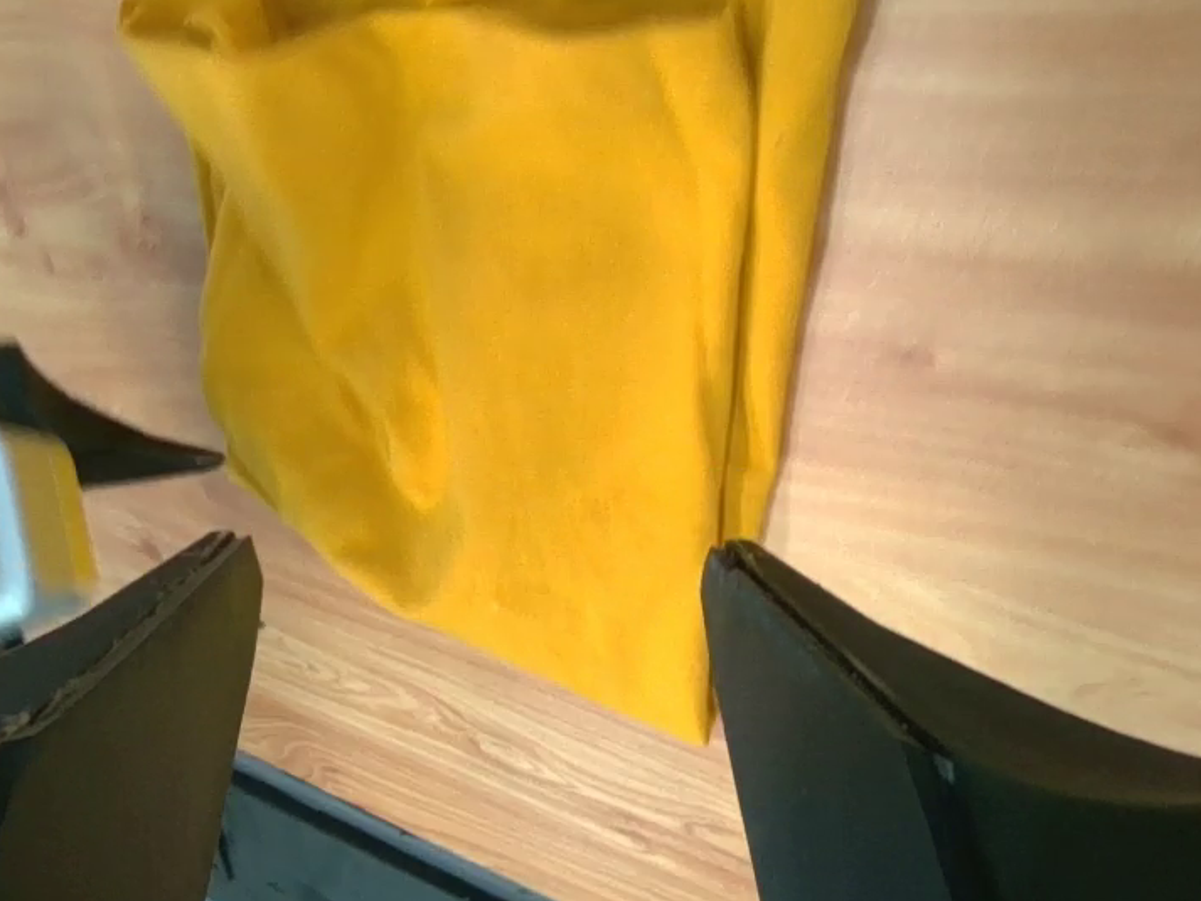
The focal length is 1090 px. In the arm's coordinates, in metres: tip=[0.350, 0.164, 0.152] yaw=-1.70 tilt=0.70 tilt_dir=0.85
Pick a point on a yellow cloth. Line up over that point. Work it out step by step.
Yellow cloth: at (489, 29)
Where the gripper would land: (836, 249)
Error right in the picture ~ -0.082 m
Error up in the picture ~ 0.044 m
Picture right, in the arm's axes = (cos(yaw), sin(yaw)) = (cos(-1.70), sin(-1.70)) = (-0.129, -0.992)
Picture up, in the arm's axes = (-sin(yaw), cos(yaw)) = (0.992, -0.129)
Move = error right * picture right + error up * picture up = -0.082 * (-0.129, -0.992) + 0.044 * (0.992, -0.129) = (0.054, 0.076) m
New position = tip + move = (0.350, 0.164) + (0.054, 0.076) = (0.404, 0.240) m
Length of the move = sqrt(0.054**2 + 0.076**2) = 0.093 m
Lined up before moving (within 0.02 m)? 0.093 >= 0.02, so no
